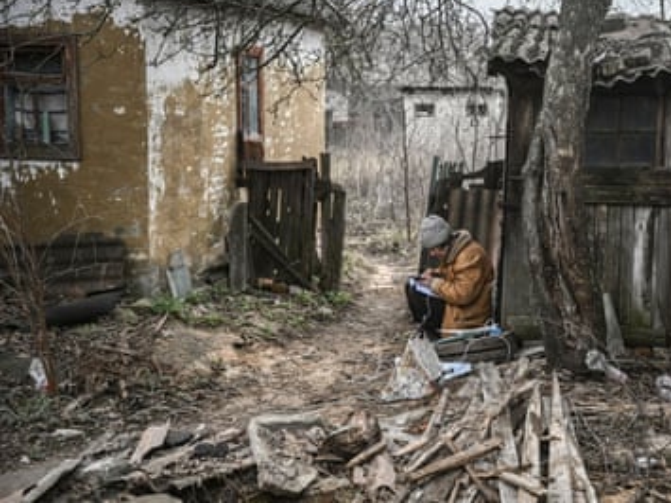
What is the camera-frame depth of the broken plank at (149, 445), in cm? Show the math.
Opposite edges: (129, 458), (170, 426)
Physical size across the line of sight ~ 33.2 cm
Size in the image = sqrt((170 - 129)**2 + (458 - 426)**2) = 52 px
Focal length ~ 840 px
Distance from the camera = focal length * physical size / size in the image = 840 * 33.2 / 52 = 536.3 cm
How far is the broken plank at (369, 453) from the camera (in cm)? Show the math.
Opposite edges: (346, 467), (387, 441)
Physical size across the line of sight ~ 28.9 cm
Size in the image = sqrt((387 - 346)**2 + (467 - 441)**2) = 49 px
Distance from the camera = focal length * physical size / size in the image = 840 * 28.9 / 49 = 495.4 cm
